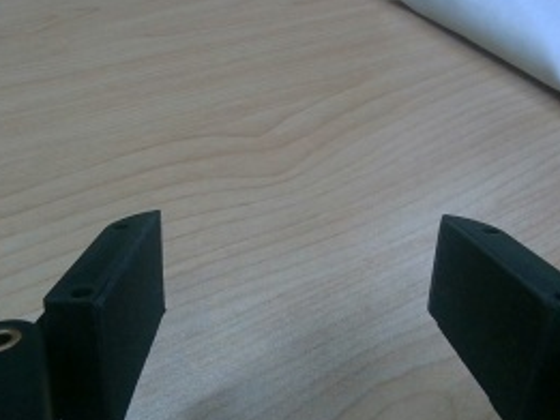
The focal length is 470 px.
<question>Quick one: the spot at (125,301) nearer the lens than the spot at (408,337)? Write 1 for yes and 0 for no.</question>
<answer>1</answer>
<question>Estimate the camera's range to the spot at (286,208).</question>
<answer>About 0.163 meters</answer>
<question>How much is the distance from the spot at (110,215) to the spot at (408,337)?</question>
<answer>About 0.105 meters</answer>
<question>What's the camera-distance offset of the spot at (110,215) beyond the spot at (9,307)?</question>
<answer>About 0.026 meters</answer>
